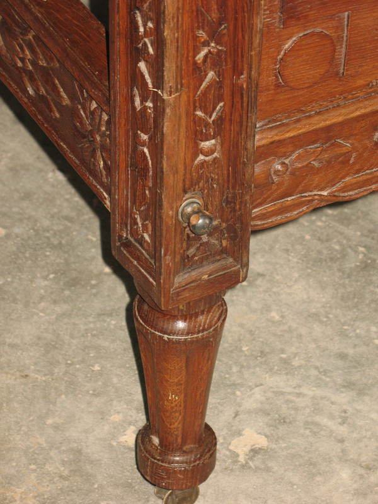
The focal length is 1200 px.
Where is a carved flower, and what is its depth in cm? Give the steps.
Position in the image: (93, 133)
Edges: (75, 84), (106, 184)
Size in pixels = sqrt((106 - 75)**2 + (184 - 84)**2) = 105 px
True size ~ 10.1 cm
Distance from the camera = focal length * true size / size in pixels = 1200 * 10.1 / 105 = 115.4 cm
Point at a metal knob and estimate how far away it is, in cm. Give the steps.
Position in the image: (196, 217)
Edges: (183, 202), (208, 232)
Size in pixels = sqrt((208 - 183)**2 + (232 - 202)**2) = 39 px
True size ~ 3.3 cm
Distance from the camera = focal length * true size / size in pixels = 1200 * 3.3 / 39 = 101.5 cm
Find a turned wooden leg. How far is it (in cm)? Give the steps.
Position in the image: (177, 392)
Edges: (175, 489), (179, 315)
Size in pixels = sqrt((179 - 175)**2 + (489 - 315)**2) = 174 px
True size ~ 17.7 cm
Distance from the camera = focal length * true size / size in pixels = 1200 * 17.7 / 174 = 122.1 cm
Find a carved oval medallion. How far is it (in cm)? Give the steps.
Position in the image: (307, 59)
Edges: (283, 83), (330, 35)
Size in pixels = sqrt((330 - 283)**2 + (83 - 35)**2) = 67 px
True size ~ 5.8 cm
Distance from the camera = focal length * true size / size in pixels = 1200 * 5.8 / 67 = 103.9 cm
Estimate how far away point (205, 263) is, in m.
1.096
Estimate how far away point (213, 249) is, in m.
1.095
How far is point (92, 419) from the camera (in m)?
1.462
